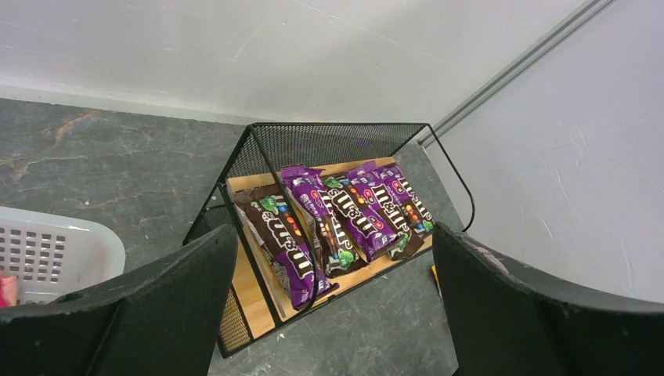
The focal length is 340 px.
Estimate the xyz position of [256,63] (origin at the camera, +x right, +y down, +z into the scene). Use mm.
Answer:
(-132, -207, 554)

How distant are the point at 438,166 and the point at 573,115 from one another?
0.342 meters

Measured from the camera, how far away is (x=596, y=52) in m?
0.696

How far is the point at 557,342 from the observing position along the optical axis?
66 millimetres

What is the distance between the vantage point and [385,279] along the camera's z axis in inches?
24.89

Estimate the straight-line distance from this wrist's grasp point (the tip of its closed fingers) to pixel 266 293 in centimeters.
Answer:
19.6

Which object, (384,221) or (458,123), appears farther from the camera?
(458,123)

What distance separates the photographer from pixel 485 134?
0.878m

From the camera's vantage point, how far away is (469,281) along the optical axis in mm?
108

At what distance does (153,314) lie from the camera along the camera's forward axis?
80 millimetres

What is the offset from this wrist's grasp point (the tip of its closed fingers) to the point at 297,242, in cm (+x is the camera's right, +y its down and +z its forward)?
(-3.6, 3.3, 17.9)

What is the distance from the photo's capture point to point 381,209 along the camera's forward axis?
0.433 metres

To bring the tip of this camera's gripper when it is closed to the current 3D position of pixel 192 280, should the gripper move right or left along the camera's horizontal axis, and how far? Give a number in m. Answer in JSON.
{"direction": "left", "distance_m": 0.042}

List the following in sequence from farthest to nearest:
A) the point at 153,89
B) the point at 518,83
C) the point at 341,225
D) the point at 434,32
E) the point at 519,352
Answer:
the point at 518,83 > the point at 434,32 > the point at 153,89 > the point at 341,225 > the point at 519,352

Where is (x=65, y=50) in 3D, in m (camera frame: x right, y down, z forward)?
(-0.346, -0.177, 0.426)

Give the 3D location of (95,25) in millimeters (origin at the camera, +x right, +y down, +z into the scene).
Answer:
(-298, -203, 414)

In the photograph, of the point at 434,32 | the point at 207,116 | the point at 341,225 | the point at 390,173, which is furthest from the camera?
the point at 434,32

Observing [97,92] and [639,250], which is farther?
[639,250]

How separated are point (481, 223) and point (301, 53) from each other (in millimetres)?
633

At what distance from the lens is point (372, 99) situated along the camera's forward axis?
29.78 inches

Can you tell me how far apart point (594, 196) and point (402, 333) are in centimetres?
50.1

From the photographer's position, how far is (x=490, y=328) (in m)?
0.094

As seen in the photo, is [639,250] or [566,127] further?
[566,127]

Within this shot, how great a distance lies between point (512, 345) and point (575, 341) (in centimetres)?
2.5

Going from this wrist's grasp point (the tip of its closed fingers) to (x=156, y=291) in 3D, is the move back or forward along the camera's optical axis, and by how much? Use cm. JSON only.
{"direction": "back", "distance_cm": 6.8}

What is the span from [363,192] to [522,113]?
0.587 metres

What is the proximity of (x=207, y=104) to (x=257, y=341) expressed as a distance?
0.398 m
